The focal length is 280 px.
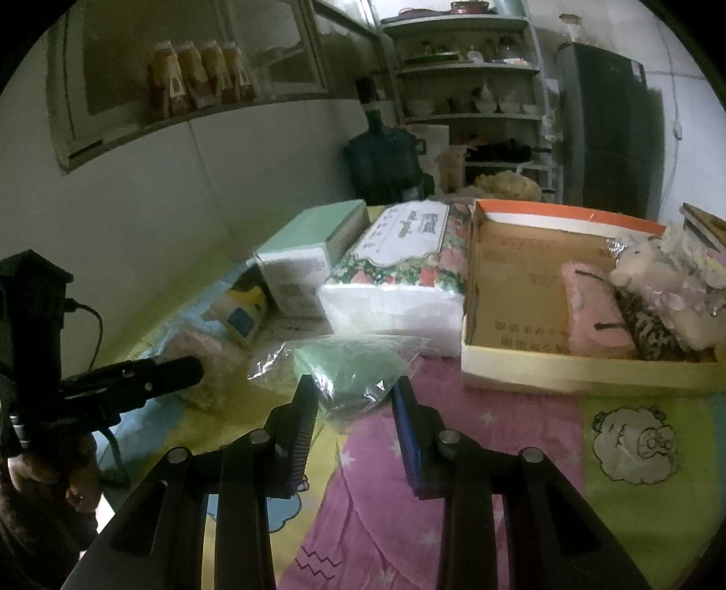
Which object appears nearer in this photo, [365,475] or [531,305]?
[365,475]

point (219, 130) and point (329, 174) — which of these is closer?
point (219, 130)

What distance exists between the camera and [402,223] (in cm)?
19.0

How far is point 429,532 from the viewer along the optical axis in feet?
0.294

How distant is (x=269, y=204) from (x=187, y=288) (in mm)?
330

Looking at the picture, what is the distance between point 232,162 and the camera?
0.477 metres

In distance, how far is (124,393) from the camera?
0.106 m

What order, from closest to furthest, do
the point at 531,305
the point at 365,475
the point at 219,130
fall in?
the point at 365,475
the point at 531,305
the point at 219,130

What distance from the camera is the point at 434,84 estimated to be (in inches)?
56.70

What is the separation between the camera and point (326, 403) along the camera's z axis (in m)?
0.110

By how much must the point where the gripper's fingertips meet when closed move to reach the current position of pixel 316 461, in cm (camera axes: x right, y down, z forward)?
(-2.2, 4.3, 0.2)

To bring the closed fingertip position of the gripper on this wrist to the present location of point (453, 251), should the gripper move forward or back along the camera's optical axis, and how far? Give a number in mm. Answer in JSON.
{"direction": "forward", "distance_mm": 27}

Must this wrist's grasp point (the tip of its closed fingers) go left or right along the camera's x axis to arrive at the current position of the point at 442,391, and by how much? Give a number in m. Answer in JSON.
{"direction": "right", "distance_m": 0.046}

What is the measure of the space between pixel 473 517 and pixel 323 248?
0.542 feet

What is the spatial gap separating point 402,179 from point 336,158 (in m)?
0.240

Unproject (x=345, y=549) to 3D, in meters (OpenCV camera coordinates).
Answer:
(-0.005, 0.107, 0.091)

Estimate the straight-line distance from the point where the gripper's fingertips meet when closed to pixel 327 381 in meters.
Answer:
0.024

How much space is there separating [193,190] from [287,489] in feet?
1.679

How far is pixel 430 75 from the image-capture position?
1.365 metres

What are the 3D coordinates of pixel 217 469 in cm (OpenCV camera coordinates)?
(-4.2, 4.7, 6.6)

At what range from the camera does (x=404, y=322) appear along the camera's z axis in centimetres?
15.2

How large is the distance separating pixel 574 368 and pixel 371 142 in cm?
93.8

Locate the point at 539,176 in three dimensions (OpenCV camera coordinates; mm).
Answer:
(1290, -949, 1501)

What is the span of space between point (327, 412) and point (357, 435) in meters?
0.038

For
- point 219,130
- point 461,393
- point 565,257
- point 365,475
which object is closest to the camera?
point 365,475

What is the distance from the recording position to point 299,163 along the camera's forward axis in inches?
26.94

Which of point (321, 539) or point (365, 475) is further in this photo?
point (365, 475)
